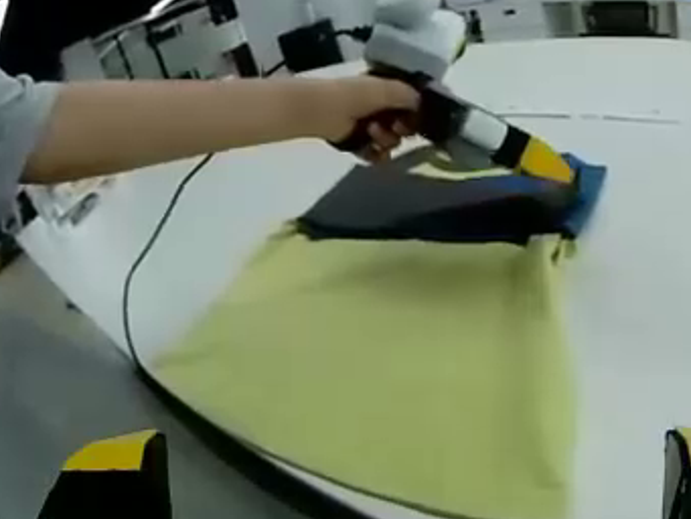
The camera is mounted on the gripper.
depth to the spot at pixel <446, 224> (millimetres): 411
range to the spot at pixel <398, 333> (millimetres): 323
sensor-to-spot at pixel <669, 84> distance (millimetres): 536
